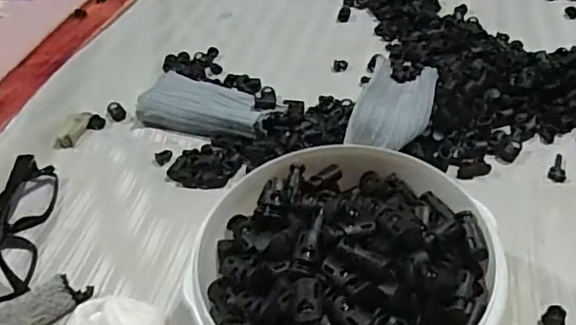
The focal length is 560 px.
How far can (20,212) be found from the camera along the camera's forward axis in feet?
1.421

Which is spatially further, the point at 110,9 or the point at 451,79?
the point at 110,9

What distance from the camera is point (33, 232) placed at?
0.424 m

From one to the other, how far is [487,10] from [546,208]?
30.5cm

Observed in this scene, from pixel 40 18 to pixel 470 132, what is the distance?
1.887 feet

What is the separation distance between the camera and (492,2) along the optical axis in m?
0.629

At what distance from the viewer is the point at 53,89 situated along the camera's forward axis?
54.7 centimetres

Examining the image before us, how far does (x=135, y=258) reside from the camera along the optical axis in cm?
39.6

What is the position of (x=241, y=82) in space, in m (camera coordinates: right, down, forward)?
(-0.044, -0.078, 0.527)

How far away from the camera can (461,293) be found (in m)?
0.277

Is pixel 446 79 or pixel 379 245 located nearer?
pixel 379 245

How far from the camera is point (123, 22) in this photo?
0.670 m

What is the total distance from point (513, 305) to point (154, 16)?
0.522 metres

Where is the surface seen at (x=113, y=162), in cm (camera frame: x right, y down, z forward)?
(-14.7, -0.2, 47.5)

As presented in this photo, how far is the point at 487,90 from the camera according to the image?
0.463 metres

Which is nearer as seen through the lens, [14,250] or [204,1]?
[14,250]

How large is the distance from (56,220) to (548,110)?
0.403 m

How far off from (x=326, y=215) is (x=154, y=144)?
0.234 meters

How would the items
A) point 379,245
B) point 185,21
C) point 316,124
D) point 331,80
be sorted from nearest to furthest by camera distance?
point 379,245 → point 316,124 → point 331,80 → point 185,21

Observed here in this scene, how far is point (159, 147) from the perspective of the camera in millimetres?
481

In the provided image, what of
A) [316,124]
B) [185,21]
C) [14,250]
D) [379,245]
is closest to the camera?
[379,245]

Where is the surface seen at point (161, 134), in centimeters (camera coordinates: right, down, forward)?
(-11.2, -2.6, 49.8)

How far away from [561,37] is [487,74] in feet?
0.480
